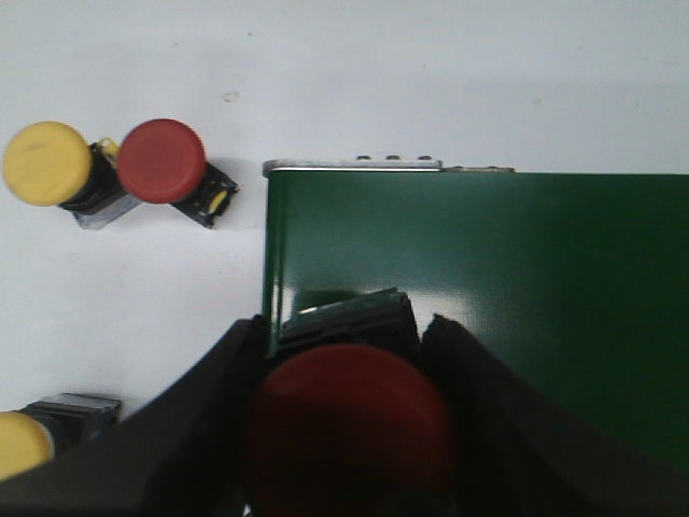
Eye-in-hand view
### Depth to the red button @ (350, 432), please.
approximately 0.092 m

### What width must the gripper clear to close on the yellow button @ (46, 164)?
approximately 0.037 m

